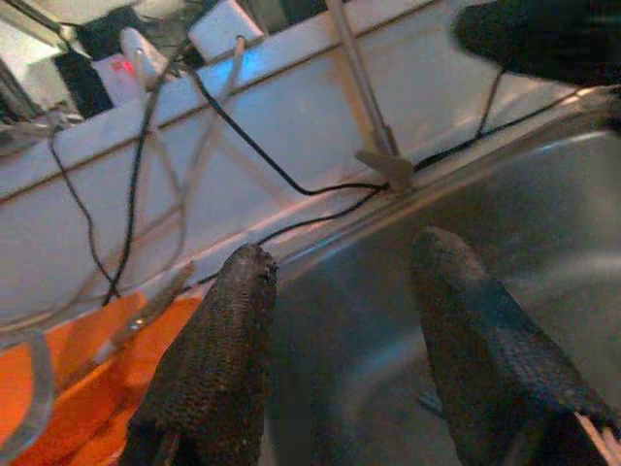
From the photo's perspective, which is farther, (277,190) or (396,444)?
(277,190)

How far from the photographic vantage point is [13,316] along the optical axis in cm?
48.2

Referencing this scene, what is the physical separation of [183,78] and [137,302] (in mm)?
256

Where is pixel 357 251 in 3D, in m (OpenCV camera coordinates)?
(0.053, 0.021, 0.463)

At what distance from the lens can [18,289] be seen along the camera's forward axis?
1.555ft

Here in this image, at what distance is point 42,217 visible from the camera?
0.457 m

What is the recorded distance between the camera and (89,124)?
0.437 m

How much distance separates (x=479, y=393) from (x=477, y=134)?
22.15 inches

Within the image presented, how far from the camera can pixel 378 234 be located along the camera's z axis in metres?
0.467

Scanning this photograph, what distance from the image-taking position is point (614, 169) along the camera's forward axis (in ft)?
1.436

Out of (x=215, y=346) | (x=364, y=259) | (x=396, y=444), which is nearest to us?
(x=215, y=346)

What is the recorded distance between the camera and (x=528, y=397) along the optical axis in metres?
0.055

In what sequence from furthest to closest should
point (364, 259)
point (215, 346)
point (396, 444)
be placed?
point (364, 259) → point (396, 444) → point (215, 346)

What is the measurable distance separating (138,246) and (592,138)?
562 millimetres

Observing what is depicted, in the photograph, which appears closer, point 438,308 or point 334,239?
point 438,308

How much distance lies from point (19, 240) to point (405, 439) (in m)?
0.491

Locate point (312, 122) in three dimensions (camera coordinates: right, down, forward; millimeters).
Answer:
(0, -145, 508)

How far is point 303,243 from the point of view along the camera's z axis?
50.3 centimetres

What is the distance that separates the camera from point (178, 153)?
1.568 feet

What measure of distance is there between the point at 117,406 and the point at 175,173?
269 millimetres

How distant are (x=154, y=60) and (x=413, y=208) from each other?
14.14 inches

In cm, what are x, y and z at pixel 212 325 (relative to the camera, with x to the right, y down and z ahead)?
(-1.8, 1.6, 6.9)

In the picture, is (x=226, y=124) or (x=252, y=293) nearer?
(x=252, y=293)
